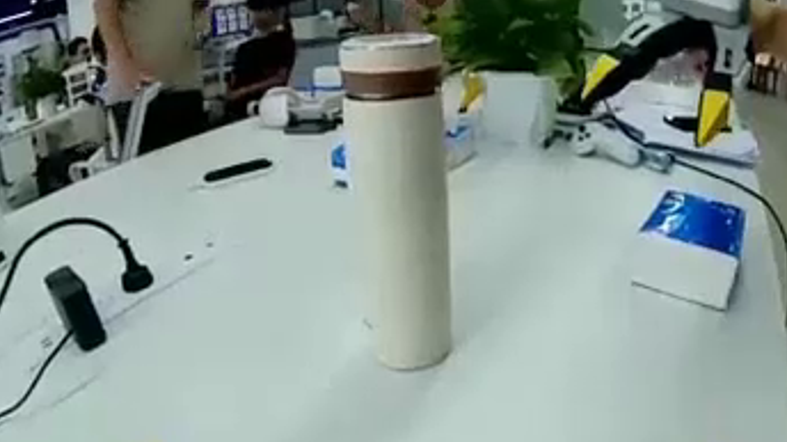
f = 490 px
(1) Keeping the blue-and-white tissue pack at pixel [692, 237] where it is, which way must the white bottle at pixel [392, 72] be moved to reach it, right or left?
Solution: Right
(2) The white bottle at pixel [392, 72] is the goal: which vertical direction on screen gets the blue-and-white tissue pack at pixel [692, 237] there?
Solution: Up
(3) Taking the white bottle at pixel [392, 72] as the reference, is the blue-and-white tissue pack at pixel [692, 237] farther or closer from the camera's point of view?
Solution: Farther
